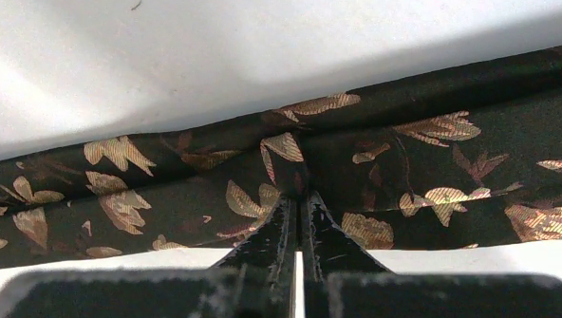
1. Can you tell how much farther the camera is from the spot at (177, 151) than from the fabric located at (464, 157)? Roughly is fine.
4 cm
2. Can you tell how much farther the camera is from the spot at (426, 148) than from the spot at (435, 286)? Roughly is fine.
8 cm
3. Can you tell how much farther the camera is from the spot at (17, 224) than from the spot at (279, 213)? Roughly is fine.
9 cm
